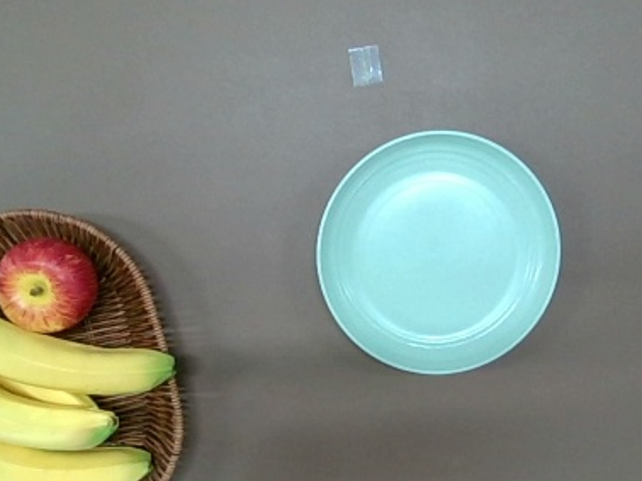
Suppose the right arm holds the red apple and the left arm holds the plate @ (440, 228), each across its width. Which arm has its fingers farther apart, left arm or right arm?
left arm
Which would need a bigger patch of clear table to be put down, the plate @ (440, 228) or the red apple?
the plate
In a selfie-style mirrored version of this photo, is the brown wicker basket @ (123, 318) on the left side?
no
